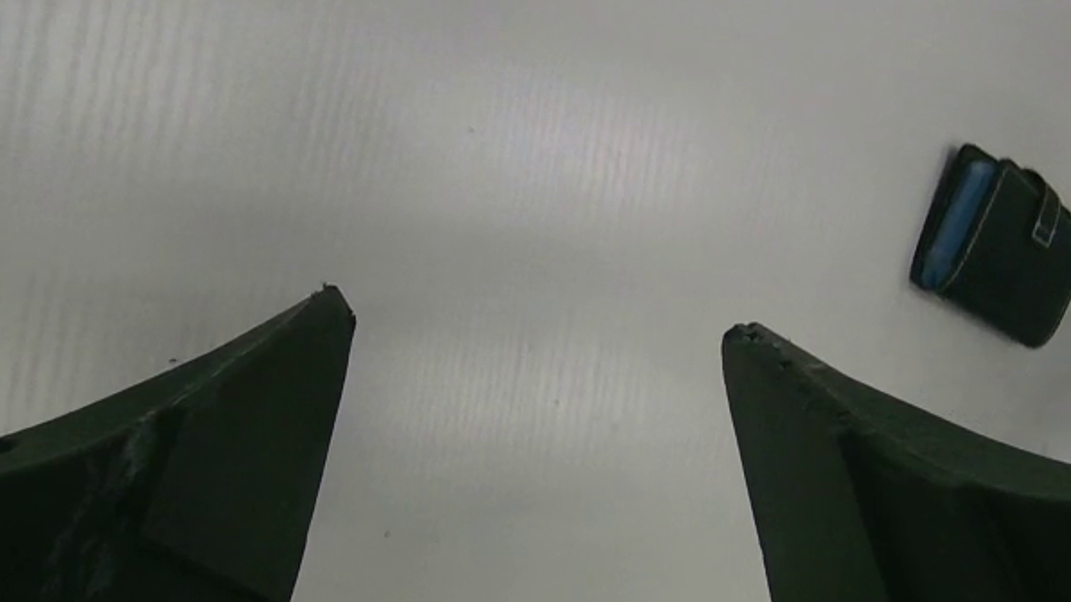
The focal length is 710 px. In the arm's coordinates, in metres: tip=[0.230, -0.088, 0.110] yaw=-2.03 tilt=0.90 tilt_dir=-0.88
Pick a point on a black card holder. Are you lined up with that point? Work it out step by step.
Black card holder: pixel (1017, 266)
Spot straight below the gripper: (411, 286)
Offset right in the image ≈ 0.304 m
Offset up in the image ≈ -0.007 m (as if seen from straight overhead; perspective puts the point's pixel above the landing spot)
Image right, in the arm's axes = (cos(yaw), sin(yaw)) = (cos(-2.03), sin(-2.03)) = (-0.443, -0.896)
Image up, in the arm's axes = (-sin(yaw), cos(yaw)) = (0.896, -0.443)
Move = offset right × image right + offset up × image up = 0.304 × (-0.443, -0.896) + (-0.007) × (0.896, -0.443) = (-0.141, -0.269) m
New position = tip + move = (0.230, -0.088) + (-0.141, -0.269) = (0.089, -0.357) m
Length of the move = √((-0.141)² + (-0.269)²) = 0.304 m
Lined up (within 0.02 m)? 0.304 ≥ 0.02, so no
